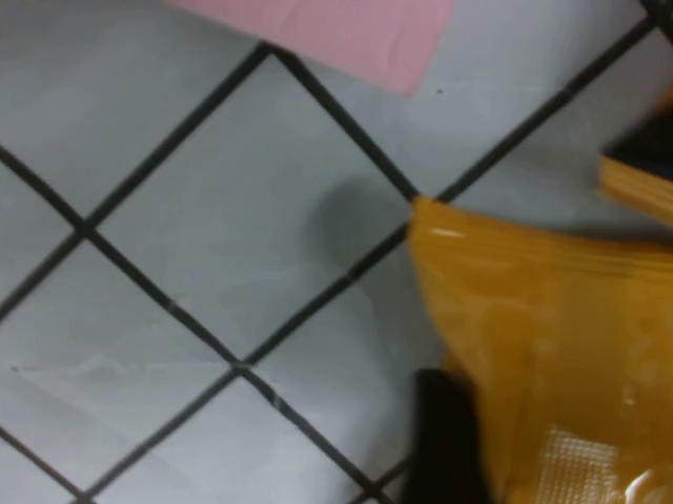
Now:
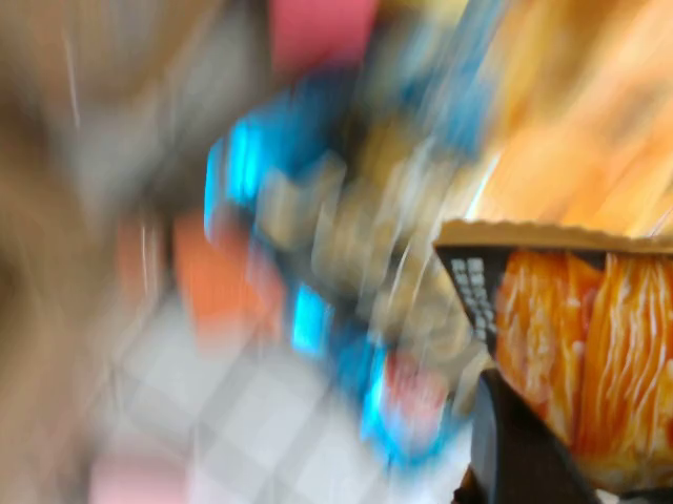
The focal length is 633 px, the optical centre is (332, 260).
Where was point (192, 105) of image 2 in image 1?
out of view
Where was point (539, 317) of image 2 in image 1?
moved
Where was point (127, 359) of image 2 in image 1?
out of view
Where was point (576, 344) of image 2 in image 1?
moved
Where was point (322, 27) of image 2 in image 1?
out of view
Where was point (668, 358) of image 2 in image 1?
moved
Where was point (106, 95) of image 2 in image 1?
out of view
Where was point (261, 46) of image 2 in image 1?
out of view
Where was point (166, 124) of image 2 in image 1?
out of view
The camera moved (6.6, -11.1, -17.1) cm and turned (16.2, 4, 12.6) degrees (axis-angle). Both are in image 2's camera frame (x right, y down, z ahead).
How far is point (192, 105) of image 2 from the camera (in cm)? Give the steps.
In image 1: out of view, so can't triangulate
Depth by eye ≈ 27.5 cm
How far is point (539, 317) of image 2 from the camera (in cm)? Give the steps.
In image 1: it moved, so can't triangulate
Depth by eye ≈ 9.6 cm
